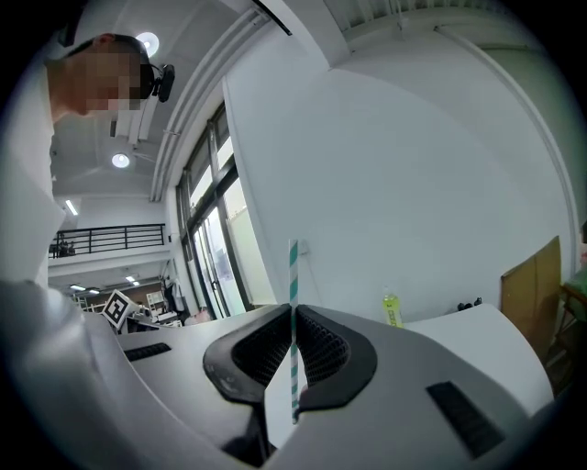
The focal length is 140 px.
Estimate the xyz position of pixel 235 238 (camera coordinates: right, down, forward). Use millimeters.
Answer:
(-822, 50, 1819)

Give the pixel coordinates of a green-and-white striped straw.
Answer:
(294, 274)

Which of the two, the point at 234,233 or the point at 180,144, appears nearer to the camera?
the point at 234,233

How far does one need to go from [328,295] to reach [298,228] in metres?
0.458

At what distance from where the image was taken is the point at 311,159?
0.792 meters

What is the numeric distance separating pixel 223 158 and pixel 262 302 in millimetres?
2247

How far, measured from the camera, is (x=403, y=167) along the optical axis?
53.0 centimetres

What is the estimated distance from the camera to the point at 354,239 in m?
0.694

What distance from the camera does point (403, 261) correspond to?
56.4 cm

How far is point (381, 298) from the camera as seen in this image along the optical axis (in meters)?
0.624

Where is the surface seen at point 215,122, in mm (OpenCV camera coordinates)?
(-1705, -2396, 2231)

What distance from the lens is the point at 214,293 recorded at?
2.159 meters

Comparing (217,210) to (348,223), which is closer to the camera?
(348,223)

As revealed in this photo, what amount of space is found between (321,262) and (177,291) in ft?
12.158

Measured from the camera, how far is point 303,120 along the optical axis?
2.613 ft

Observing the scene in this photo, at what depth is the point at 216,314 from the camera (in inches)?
93.90

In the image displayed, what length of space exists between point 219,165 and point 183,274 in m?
2.918
